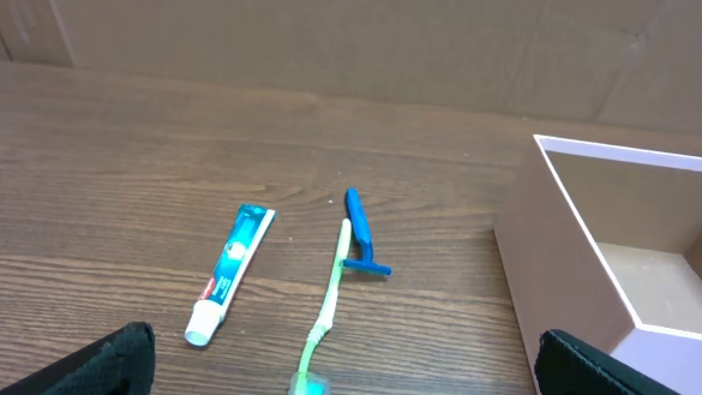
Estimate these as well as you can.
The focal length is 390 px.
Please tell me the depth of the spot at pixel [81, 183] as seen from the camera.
The depth is 38.0 cm.
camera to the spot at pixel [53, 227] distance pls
Its depth is about 32.9 cm.
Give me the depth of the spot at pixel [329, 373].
The camera is 25.1 cm from the spot at pixel [329, 373].
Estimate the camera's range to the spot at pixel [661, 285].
About 34.4 cm from the camera.
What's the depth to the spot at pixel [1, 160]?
Close to 39.8 cm.
